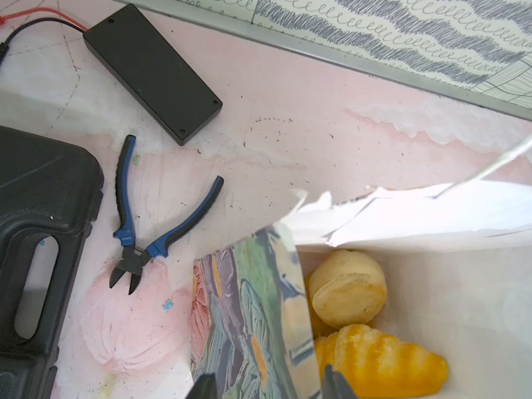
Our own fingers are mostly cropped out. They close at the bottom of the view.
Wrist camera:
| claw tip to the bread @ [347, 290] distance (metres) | 0.198 |
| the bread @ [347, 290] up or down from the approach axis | down |
